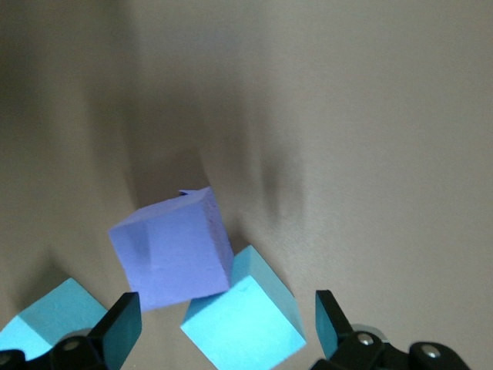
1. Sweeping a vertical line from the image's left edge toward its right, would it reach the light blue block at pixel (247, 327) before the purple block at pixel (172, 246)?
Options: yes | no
no
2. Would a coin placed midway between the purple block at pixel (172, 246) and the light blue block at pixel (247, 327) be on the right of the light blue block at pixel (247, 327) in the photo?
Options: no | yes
no
